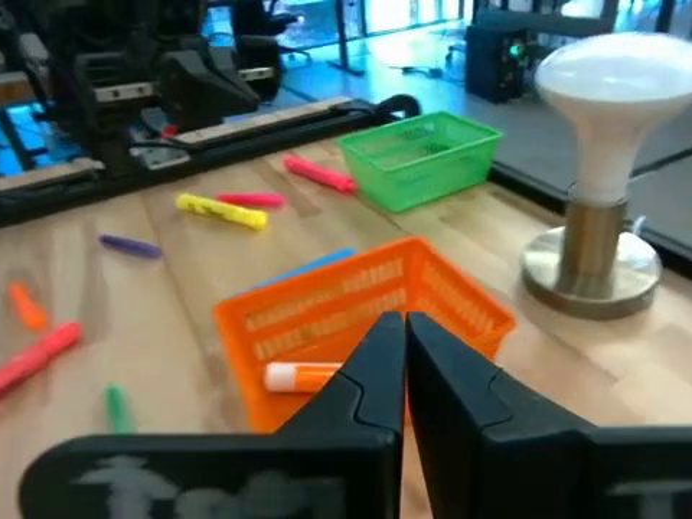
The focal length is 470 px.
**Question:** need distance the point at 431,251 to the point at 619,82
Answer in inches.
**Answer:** 5.9

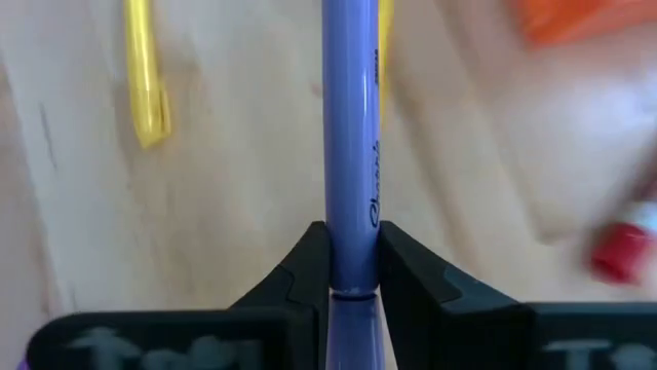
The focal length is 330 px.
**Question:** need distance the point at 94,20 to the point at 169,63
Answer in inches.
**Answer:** 1.8

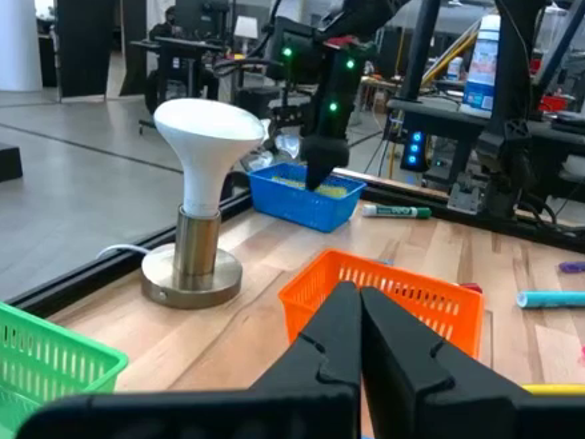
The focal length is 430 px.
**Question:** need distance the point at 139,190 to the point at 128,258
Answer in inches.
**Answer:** 77.8

